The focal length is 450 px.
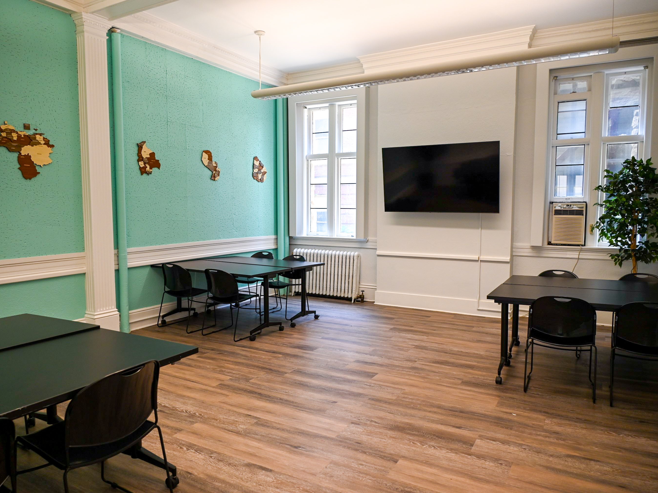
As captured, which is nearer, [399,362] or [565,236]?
[399,362]

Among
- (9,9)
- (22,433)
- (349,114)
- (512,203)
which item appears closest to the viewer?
(22,433)

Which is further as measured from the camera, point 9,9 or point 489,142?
point 489,142

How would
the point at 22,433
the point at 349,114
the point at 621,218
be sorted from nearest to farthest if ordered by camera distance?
the point at 22,433
the point at 621,218
the point at 349,114

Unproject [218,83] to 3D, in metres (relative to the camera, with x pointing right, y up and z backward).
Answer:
(-1.57, 2.32, -6.42)

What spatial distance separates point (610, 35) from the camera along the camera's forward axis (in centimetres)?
547

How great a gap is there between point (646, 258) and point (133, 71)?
6.21m

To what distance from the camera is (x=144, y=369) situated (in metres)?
2.03

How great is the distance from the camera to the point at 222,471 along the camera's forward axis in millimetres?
2537

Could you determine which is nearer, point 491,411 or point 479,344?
point 491,411

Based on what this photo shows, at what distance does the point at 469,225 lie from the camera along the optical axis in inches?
247

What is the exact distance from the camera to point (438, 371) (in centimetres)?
412

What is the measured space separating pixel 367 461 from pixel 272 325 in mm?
3170

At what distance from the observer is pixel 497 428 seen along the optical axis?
3047 mm

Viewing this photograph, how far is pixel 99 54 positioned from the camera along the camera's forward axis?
15.5ft

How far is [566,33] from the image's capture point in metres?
5.64

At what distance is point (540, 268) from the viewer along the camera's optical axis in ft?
19.8

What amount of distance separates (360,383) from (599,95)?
15.6 ft

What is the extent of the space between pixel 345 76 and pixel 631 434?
4.65m

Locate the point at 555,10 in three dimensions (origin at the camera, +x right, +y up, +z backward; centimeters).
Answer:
(256, 268, -512)

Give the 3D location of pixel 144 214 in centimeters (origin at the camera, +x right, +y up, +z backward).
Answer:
(-222, 38, -545)

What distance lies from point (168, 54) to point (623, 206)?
18.7 ft

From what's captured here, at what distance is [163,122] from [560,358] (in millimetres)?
5233
